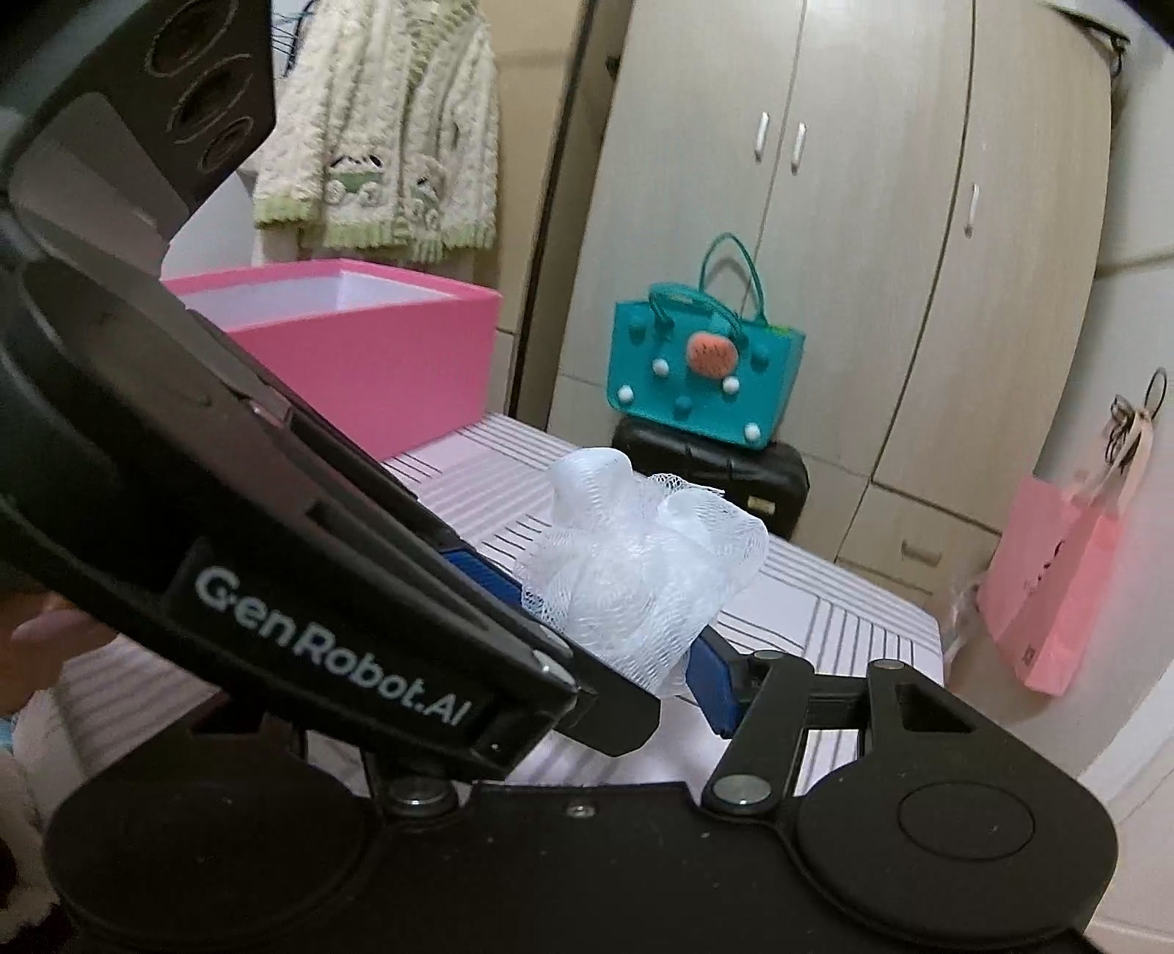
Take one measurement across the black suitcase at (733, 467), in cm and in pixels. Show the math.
True size: about 34.3 cm
Edges: (623, 417), (805, 500)
Apparent size = sqrt((805 - 623)^2 + (500 - 417)^2) = 200 px
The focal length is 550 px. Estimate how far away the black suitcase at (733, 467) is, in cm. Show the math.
Depth = focal length * true size / apparent size = 550 * 34.3 / 200 = 94.3 cm
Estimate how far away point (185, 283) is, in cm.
32.2
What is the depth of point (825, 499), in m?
1.044
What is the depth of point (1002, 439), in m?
0.838
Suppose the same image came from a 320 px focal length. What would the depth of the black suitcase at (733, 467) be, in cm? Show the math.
Depth = focal length * true size / apparent size = 320 * 34.3 / 200 = 54.9 cm
